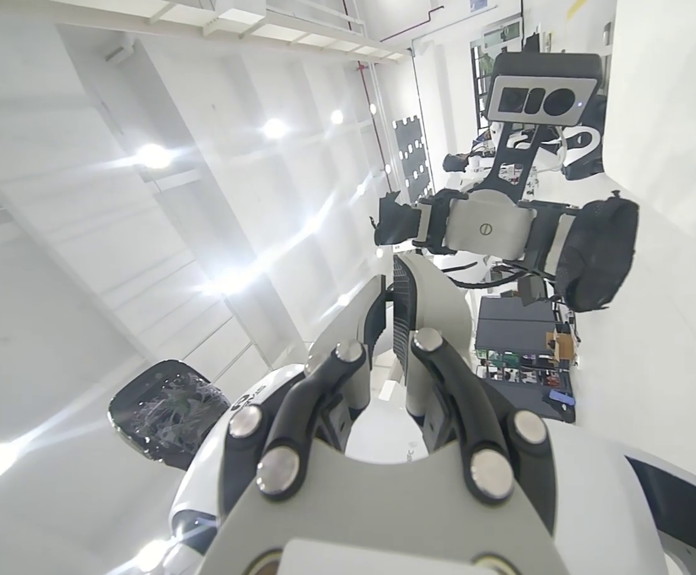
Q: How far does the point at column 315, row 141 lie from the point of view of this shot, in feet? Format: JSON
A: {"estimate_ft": 18}
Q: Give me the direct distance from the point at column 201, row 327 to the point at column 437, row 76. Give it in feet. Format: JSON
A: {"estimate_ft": 22}
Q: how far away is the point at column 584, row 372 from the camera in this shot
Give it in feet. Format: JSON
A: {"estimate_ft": 10}
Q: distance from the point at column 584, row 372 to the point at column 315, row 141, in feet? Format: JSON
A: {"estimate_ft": 19}
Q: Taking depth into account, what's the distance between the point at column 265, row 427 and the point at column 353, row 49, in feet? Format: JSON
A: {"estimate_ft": 25}
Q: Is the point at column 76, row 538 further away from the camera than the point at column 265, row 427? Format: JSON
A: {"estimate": true}
